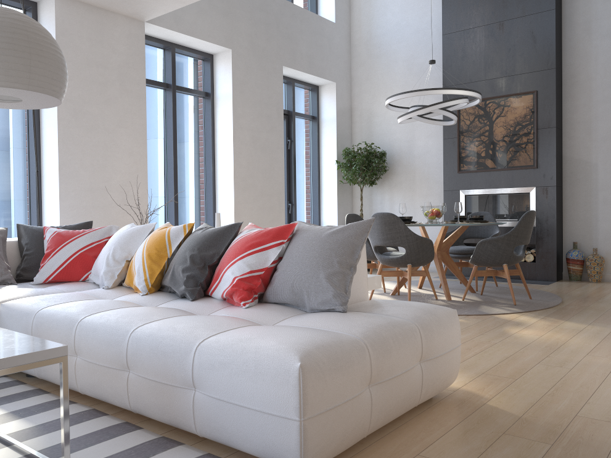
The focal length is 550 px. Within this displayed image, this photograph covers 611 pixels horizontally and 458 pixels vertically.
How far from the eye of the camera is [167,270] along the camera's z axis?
10.4 ft

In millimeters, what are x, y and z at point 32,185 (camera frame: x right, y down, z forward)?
(-2699, -433, 5385)

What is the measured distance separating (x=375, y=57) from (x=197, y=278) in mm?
6851

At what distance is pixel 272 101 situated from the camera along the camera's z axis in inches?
297

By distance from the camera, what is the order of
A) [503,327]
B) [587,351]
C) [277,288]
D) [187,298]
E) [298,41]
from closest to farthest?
[277,288] < [187,298] < [587,351] < [503,327] < [298,41]

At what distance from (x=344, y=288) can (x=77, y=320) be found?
4.08 feet

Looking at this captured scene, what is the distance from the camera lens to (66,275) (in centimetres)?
369

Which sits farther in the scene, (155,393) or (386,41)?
(386,41)

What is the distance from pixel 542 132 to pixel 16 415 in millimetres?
6579

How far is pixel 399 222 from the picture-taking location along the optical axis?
515cm

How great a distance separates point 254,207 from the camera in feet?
23.9

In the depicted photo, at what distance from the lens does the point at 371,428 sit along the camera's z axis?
6.67 ft

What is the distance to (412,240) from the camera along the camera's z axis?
5.16m

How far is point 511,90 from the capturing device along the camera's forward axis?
7.18 meters

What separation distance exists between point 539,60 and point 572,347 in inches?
184

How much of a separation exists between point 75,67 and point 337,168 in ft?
14.1

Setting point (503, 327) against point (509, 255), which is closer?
point (503, 327)

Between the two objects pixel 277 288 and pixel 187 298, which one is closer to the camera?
pixel 277 288

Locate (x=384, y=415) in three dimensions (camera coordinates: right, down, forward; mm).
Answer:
(302, 714, 2093)

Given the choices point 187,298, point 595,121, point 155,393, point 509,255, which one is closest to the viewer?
point 155,393

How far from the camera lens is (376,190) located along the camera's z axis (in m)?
8.85

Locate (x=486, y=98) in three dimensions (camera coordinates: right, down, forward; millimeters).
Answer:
(2427, -1756, 7359)

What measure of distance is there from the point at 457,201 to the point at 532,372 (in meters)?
4.92
